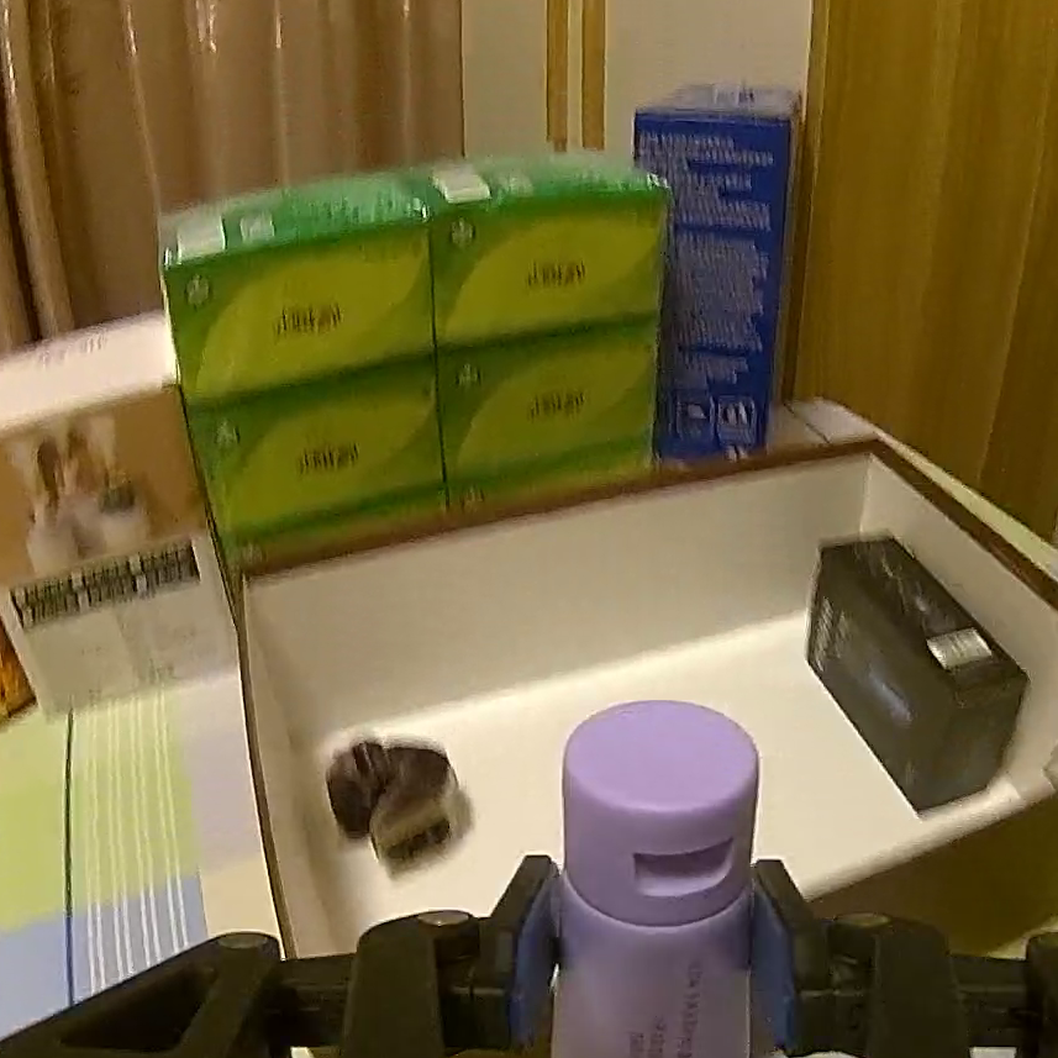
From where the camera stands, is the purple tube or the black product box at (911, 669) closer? purple tube
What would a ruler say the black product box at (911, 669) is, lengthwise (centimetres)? 14.3
